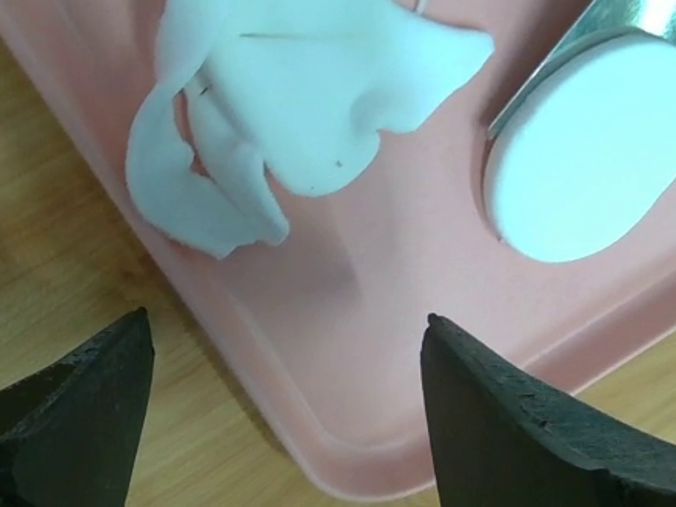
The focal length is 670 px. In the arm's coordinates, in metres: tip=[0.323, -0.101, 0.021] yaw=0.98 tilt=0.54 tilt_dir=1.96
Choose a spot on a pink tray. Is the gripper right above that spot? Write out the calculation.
Pink tray: at (310, 307)
Spot straight below the gripper: (270, 300)
Error right in the picture: about 0.011 m
Error up in the picture: about -0.005 m
Picture right, in the arm's axes = (cos(yaw), sin(yaw)) = (cos(0.98), sin(0.98)) = (0.557, 0.830)
Picture up, in the arm's axes = (-sin(yaw), cos(yaw)) = (-0.830, 0.557)
Move = error right * picture right + error up * picture up = 0.011 * (0.557, 0.830) + (-0.005) * (-0.830, 0.557) = (0.010, 0.006) m
Goal = tip + move = (0.323, -0.101) + (0.010, 0.006) = (0.333, -0.095) m
Length of the move = sqrt(0.010^2 + 0.006^2) = 0.012 m
Lined up (within 0.02 m)? 0.012 < 0.02, so yes
